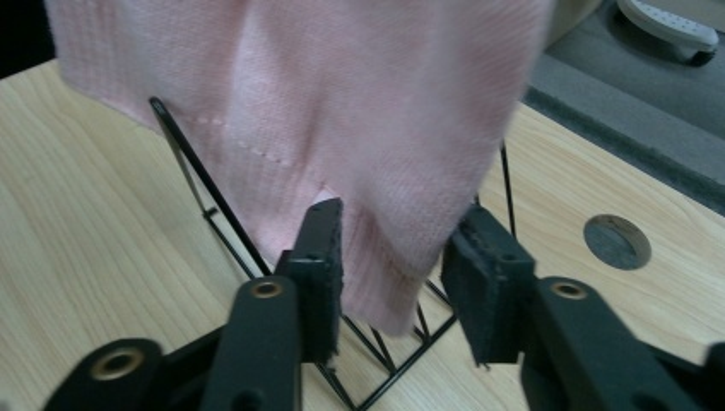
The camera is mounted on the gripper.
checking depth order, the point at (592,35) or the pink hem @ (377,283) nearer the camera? The pink hem @ (377,283) is nearer.
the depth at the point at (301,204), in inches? Approximately 5.6in.
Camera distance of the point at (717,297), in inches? Around 10.4in.
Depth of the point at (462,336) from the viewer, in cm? Roughly 24.8cm from the viewpoint.
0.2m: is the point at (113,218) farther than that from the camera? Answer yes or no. Yes
